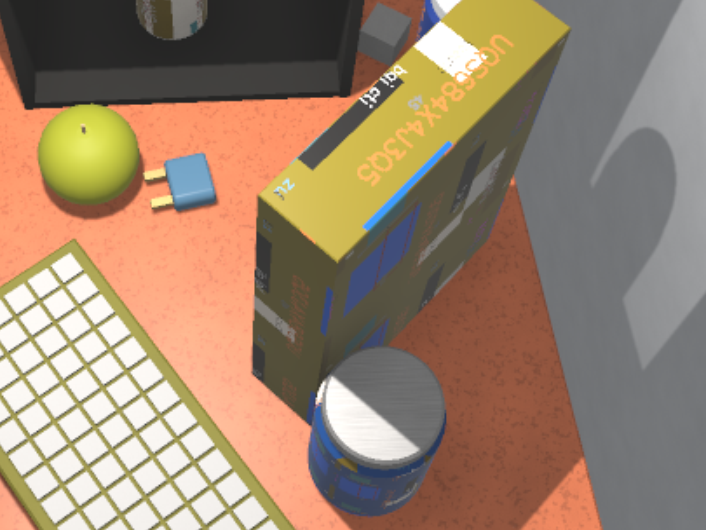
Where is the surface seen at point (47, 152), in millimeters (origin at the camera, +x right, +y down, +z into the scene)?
(-207, -76, 945)

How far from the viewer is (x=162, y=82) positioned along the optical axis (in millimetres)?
1026

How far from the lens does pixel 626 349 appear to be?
5.085 feet

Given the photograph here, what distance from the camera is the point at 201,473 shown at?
2.984ft

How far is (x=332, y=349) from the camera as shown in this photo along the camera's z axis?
822 mm

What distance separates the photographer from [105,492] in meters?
0.900

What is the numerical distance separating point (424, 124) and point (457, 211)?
0.431ft

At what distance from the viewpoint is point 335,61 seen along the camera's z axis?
104.3 centimetres

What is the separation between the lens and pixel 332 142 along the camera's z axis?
2.339ft

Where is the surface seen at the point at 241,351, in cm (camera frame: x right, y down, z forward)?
(-7.6, 5.9, 95.9)

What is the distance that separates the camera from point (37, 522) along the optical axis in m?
0.889
